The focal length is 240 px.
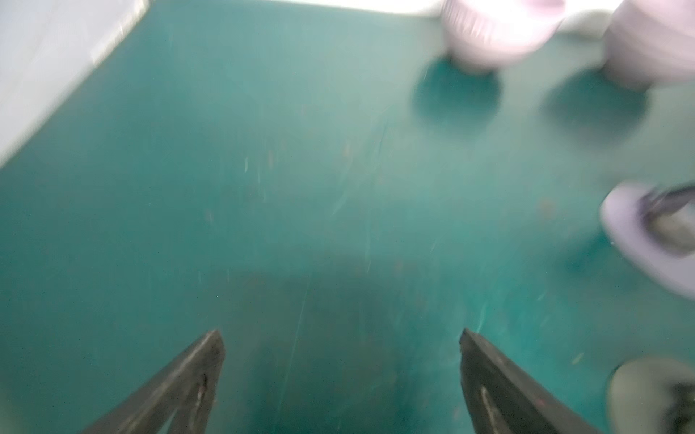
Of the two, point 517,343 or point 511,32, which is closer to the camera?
point 517,343

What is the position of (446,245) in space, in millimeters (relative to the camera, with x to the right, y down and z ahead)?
(70, 23, 165)

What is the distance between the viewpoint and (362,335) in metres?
0.14

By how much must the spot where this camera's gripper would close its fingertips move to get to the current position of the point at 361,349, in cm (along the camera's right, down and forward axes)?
(1.0, 2.1, 3.7)

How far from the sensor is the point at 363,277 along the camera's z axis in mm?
151

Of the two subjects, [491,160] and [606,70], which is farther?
[606,70]

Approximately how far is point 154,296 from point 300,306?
8.4 cm

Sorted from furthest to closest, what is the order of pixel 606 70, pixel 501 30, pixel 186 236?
pixel 606 70
pixel 501 30
pixel 186 236

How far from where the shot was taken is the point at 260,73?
248mm

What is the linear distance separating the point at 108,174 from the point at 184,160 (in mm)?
52

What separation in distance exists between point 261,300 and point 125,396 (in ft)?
0.23

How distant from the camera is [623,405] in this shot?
0.413 feet

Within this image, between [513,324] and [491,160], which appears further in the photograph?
[491,160]

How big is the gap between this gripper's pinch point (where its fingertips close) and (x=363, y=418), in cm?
5.1

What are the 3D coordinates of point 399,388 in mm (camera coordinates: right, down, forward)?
(29, 86, 124)

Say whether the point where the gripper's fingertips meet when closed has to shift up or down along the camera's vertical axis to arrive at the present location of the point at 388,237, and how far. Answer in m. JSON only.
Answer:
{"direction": "up", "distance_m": 0.032}

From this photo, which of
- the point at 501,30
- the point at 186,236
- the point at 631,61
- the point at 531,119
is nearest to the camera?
the point at 186,236

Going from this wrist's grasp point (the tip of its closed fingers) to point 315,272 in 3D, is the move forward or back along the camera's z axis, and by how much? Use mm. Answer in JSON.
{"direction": "forward", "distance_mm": 56}

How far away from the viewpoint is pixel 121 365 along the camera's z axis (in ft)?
0.40

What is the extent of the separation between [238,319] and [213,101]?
18.4cm

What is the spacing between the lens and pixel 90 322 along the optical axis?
131 mm

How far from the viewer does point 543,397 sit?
65 millimetres

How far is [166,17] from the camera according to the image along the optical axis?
0.29m

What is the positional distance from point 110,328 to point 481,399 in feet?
0.59

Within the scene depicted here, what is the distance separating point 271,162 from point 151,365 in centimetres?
13.5

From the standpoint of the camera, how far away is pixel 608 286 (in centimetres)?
15.7

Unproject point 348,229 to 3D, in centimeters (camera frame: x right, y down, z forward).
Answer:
(0.3, 1.3, 16.7)
